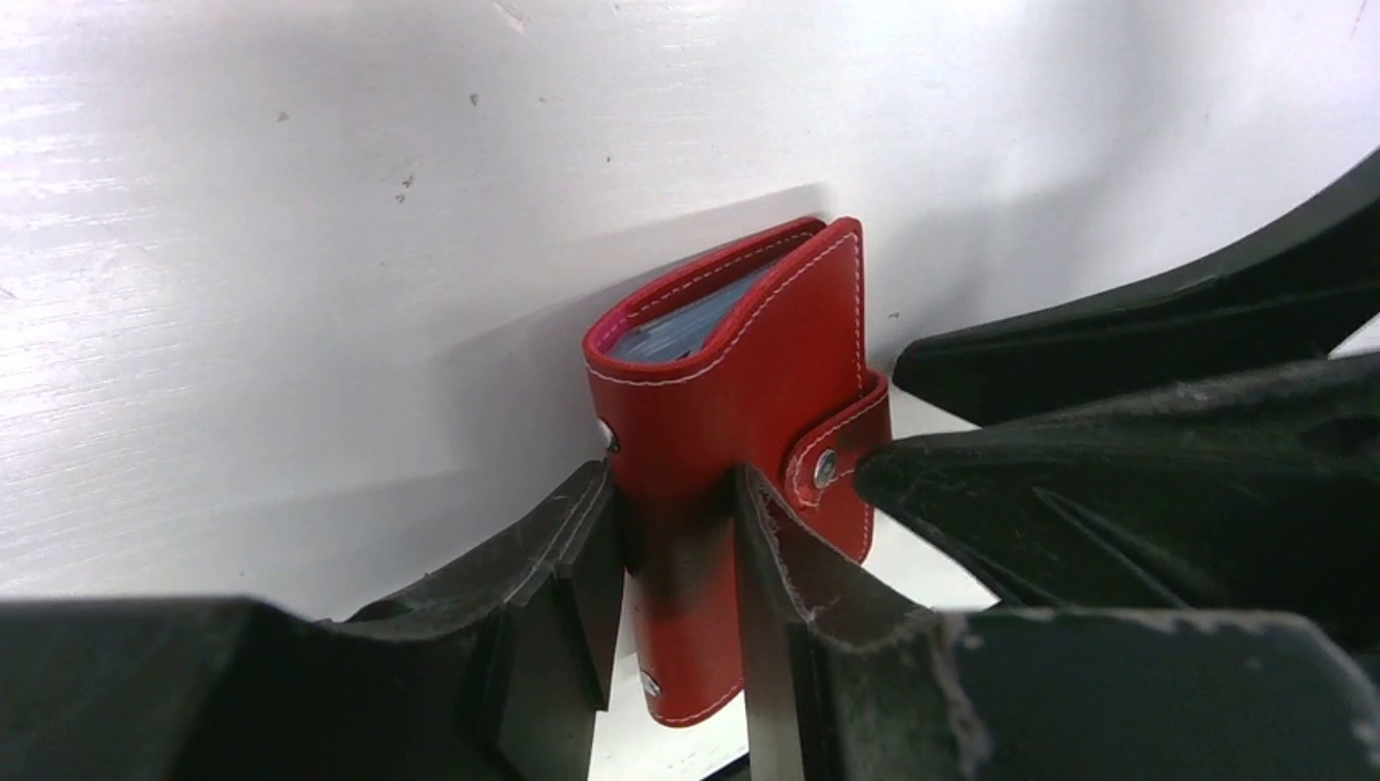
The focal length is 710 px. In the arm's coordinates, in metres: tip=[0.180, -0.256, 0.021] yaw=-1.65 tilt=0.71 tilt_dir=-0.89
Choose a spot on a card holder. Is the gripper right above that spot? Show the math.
Card holder: at (734, 383)
Going straight down, the gripper lands at: (677, 476)
Offset right in the picture ≈ 0.002 m
Offset up in the picture ≈ 0.027 m
Picture right, in the arm's axes = (cos(yaw), sin(yaw)) = (cos(-1.65), sin(-1.65)) = (-0.079, -0.997)
Picture up, in the arm's axes = (-sin(yaw), cos(yaw)) = (0.997, -0.079)
Move = offset right × picture right + offset up × picture up = 0.002 × (-0.079, -0.997) + 0.027 × (0.997, -0.079) = (0.027, -0.004) m
Goal = tip + move = (0.180, -0.256) + (0.027, -0.004) = (0.207, -0.260) m
Length of the move = √(0.027² + (-0.004)²) = 0.027 m
Lined up (within 0.02 m)? 0.027 ≥ 0.02, so no
